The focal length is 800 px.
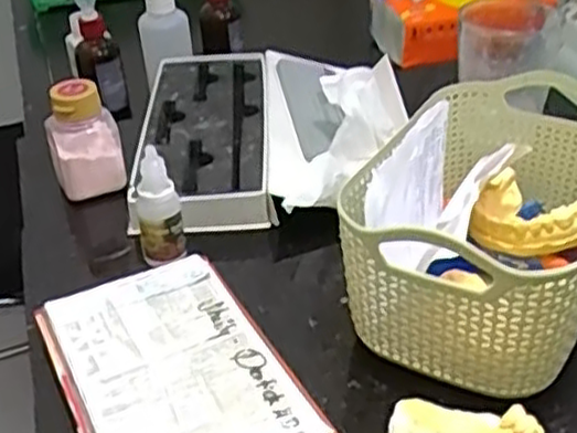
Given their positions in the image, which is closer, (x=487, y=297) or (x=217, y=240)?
(x=487, y=297)

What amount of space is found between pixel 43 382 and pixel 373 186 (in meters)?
0.19

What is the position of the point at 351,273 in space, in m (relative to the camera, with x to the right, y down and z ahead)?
(0.029, 0.026, 0.366)

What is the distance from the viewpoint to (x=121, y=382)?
0.36 meters

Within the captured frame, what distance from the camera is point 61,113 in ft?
1.64

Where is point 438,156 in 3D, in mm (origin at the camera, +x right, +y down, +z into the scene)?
(82, -33, 433)

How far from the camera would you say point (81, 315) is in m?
0.40

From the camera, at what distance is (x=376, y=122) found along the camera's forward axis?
0.49 meters

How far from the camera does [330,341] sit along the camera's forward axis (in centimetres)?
40.8

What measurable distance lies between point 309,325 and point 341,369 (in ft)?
0.11

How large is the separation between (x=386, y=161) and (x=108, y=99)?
44.6 centimetres

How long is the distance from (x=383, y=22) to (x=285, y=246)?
42.2 cm

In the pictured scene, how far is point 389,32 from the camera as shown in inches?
32.92

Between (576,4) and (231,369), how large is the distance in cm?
42.9

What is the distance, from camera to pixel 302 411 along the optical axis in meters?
0.34

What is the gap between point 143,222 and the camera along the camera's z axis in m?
0.44

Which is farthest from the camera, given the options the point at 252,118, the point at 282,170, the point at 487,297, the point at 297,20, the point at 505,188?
the point at 297,20

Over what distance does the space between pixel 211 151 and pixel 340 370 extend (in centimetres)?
19.7

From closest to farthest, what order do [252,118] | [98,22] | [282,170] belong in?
[282,170] < [252,118] < [98,22]

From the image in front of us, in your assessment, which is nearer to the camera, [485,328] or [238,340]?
[485,328]

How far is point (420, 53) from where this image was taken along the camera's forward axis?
805 mm

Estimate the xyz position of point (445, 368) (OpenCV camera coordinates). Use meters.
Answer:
(0.072, 0.069, 0.365)

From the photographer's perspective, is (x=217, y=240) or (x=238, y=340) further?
(x=217, y=240)
